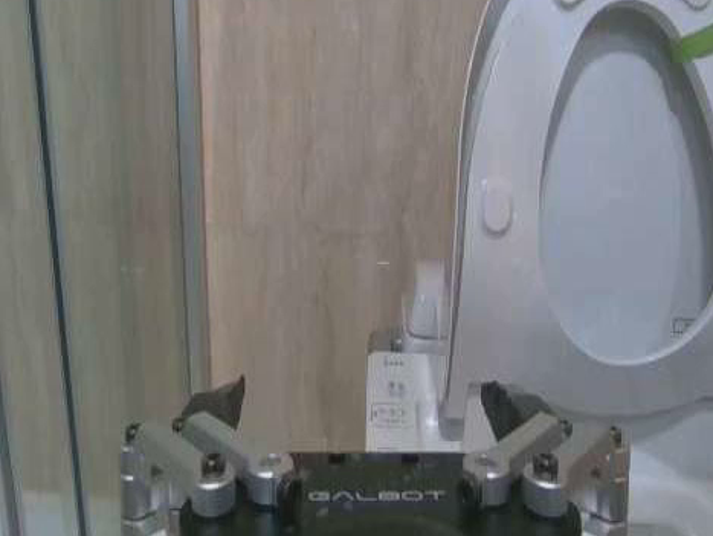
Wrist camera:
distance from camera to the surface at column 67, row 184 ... 51.2 cm
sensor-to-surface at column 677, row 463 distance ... 57.7 cm
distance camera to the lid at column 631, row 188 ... 60.1 cm
